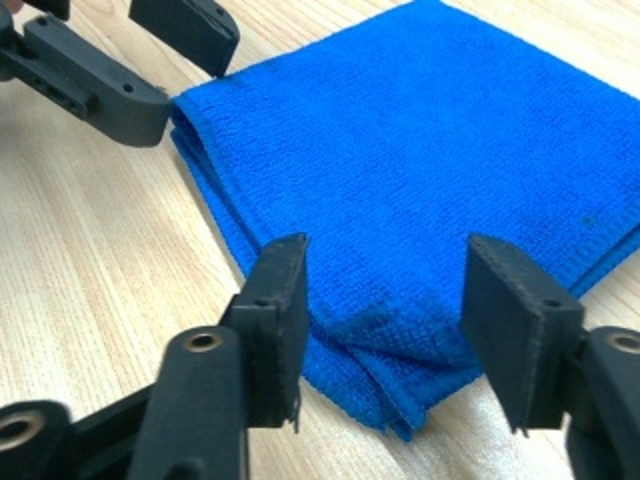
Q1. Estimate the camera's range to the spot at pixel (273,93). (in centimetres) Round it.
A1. 17 centimetres.

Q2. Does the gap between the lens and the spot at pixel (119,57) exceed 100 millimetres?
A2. Yep.

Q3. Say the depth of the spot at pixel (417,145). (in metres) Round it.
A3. 0.16 metres.

